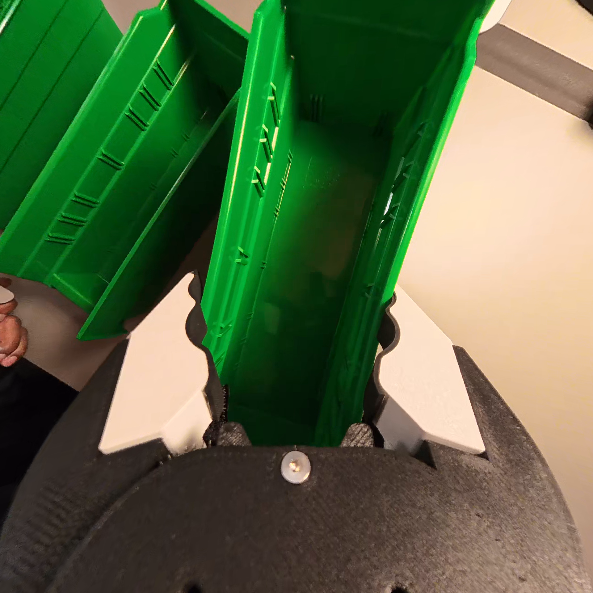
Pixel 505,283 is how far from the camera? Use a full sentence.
Pixel 505,283 lies at roughly 27.8cm from the camera.
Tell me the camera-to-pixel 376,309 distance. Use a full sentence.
Looking through the camera, pixel 376,309 is about 12.0cm away.
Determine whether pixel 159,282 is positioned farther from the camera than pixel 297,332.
yes
